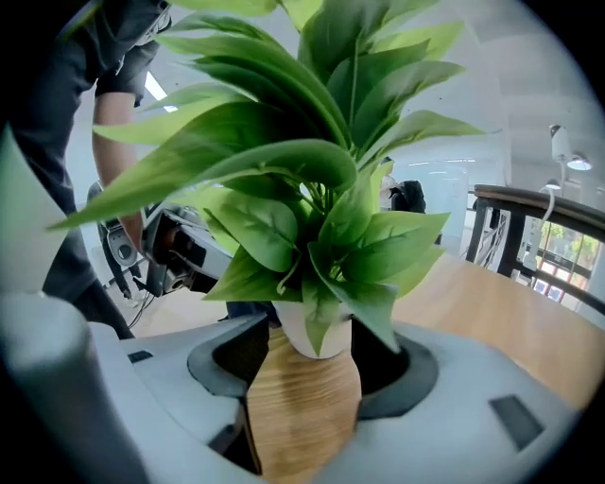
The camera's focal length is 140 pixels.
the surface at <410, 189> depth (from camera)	134 centimeters.
